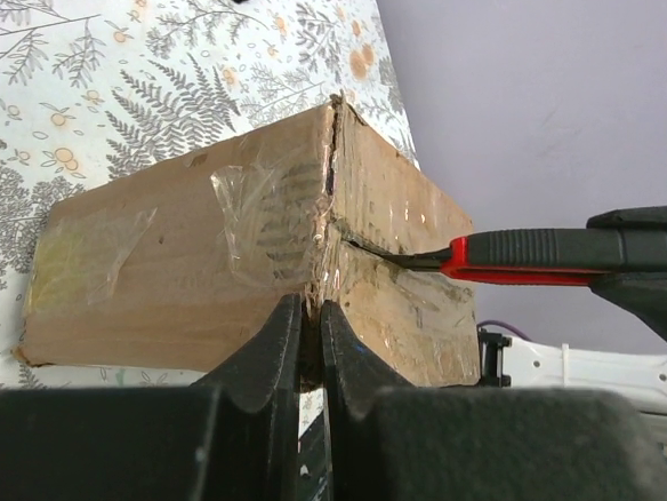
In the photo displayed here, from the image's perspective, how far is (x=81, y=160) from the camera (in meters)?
0.30

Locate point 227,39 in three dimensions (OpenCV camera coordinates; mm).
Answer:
(-101, -201, 424)

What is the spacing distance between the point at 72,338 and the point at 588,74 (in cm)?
69.0

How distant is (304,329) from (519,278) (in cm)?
10.0

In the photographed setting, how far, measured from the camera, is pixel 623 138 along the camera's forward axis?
632 millimetres

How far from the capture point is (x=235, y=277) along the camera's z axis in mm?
164

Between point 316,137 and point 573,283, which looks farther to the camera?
point 573,283

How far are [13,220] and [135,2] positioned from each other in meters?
0.20

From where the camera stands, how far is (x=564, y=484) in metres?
0.03

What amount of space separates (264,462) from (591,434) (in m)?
0.04

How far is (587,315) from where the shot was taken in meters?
0.77

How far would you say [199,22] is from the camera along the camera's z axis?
39.8 centimetres

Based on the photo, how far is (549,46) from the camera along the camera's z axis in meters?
0.63

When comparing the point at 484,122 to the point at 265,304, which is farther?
the point at 484,122

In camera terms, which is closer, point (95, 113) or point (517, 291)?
point (95, 113)

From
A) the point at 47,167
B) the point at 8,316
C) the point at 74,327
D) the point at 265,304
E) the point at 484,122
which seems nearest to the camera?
the point at 265,304

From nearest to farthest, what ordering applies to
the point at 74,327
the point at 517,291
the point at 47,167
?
the point at 74,327 → the point at 47,167 → the point at 517,291

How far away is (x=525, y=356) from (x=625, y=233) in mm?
389

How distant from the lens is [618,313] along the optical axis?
29.18 inches

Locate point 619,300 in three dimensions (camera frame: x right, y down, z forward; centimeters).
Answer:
(10.8, 1.9, 17.2)

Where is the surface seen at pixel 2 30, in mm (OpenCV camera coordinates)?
(-207, -137, 270)

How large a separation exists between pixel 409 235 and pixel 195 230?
0.305ft

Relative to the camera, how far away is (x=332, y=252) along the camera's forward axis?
15.3 cm
